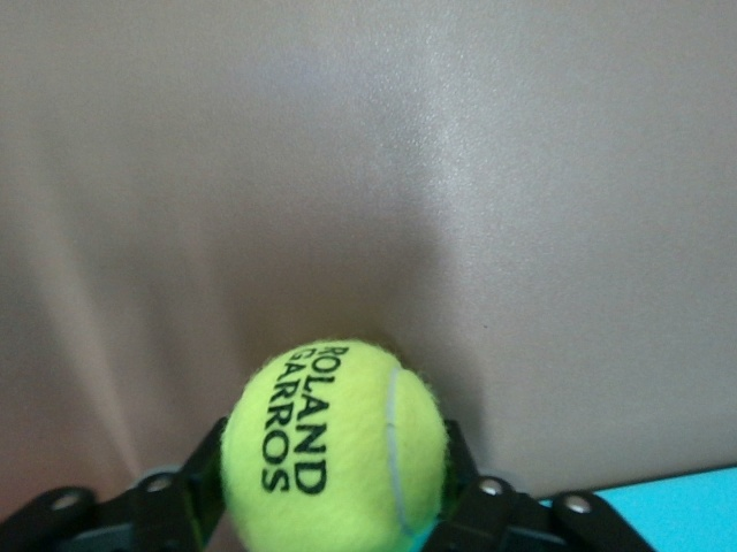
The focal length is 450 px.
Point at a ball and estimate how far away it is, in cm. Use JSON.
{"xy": [336, 439], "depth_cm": 11.3}
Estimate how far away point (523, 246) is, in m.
0.157
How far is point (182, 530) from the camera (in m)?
0.090
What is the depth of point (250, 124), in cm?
15.0
